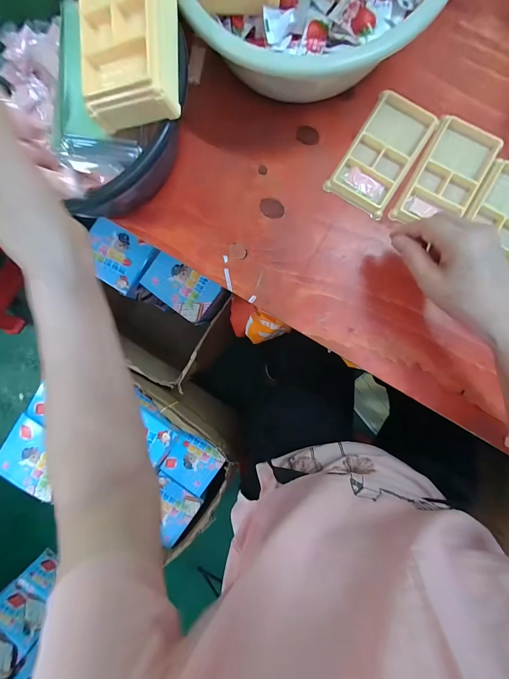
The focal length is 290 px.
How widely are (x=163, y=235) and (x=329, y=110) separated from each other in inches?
10.23

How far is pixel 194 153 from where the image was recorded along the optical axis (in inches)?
14.75

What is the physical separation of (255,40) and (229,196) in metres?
0.16

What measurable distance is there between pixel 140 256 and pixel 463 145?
58.9 centimetres

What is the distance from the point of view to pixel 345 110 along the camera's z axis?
362mm

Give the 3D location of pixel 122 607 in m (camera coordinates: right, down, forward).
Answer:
(-0.085, 0.173, 0.187)

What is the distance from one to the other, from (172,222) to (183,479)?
661 millimetres

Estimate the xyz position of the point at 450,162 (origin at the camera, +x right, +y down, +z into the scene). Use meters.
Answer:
(0.242, -0.219, 0.359)

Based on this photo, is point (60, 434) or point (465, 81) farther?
point (465, 81)

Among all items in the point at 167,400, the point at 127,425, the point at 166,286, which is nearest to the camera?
the point at 127,425

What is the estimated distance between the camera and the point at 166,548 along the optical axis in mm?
779

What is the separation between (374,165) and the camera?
1.162 ft

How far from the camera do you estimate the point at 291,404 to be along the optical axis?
2.911 feet

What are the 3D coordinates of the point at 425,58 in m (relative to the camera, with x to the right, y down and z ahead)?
(0.213, -0.349, 0.361)

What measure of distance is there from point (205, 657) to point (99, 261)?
683 mm

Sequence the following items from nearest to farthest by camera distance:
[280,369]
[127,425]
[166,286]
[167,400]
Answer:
[127,425], [166,286], [167,400], [280,369]

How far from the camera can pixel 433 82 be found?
353mm

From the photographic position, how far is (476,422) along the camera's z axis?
36.3 cm

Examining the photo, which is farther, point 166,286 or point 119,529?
point 166,286

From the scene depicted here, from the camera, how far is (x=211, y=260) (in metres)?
0.37

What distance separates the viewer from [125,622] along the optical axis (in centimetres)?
18.2

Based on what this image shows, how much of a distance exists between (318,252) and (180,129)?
0.782 ft

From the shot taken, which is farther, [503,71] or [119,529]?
[503,71]
